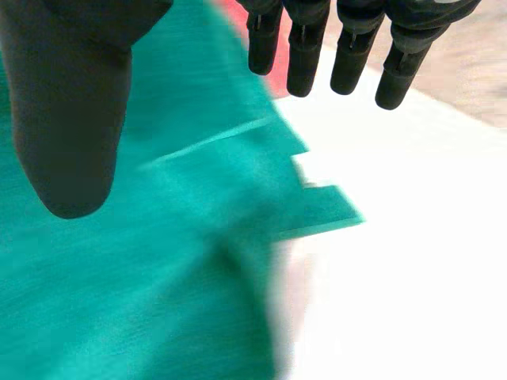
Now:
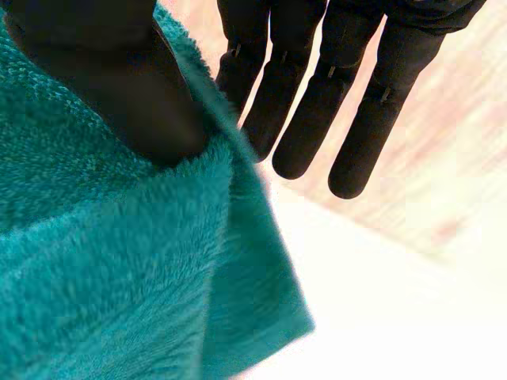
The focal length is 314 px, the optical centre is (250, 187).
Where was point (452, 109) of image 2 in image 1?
out of view
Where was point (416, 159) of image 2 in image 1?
[492, 19]
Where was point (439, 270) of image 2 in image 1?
[491, 119]
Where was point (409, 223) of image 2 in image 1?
[472, 81]
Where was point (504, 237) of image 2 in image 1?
out of view
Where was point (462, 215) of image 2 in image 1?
out of view
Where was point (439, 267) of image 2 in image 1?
[491, 117]
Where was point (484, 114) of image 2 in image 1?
out of view
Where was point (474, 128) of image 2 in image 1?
out of view
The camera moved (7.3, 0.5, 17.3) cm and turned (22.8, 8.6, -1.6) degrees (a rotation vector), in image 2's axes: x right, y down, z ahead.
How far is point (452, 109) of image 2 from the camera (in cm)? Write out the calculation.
In image 1: out of view, so can't triangulate
Estimated depth ≈ 43.0 cm
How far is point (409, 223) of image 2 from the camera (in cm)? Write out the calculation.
In image 1: (472, 81)
Lens distortion: small
Corrected for the turn = (472, 81) rotated by (-22.8, -8.6, 1.6) degrees = (401, 218)
Parallax in x = 401 - 409 = -8 px, too small to triangulate
Estimated depth ≈ 47.7 cm
